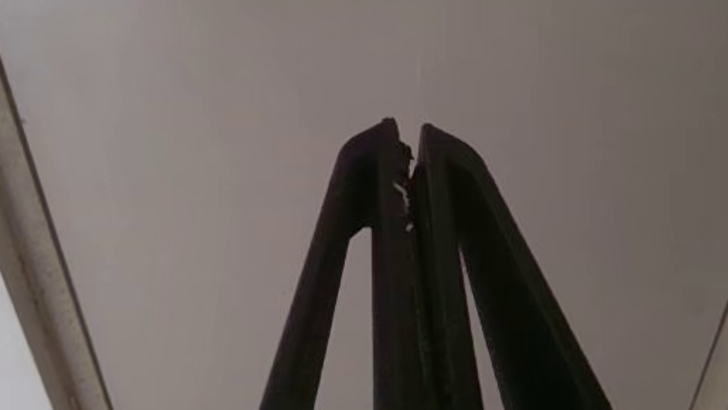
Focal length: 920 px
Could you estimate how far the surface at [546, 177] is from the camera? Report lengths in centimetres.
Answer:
62.6 centimetres
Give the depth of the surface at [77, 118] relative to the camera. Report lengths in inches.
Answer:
23.0 inches
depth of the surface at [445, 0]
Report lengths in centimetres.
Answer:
53.7 centimetres
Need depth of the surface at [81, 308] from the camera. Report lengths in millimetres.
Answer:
700 millimetres
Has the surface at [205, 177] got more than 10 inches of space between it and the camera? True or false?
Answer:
true
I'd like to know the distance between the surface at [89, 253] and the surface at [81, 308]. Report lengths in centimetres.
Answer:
6.1 centimetres
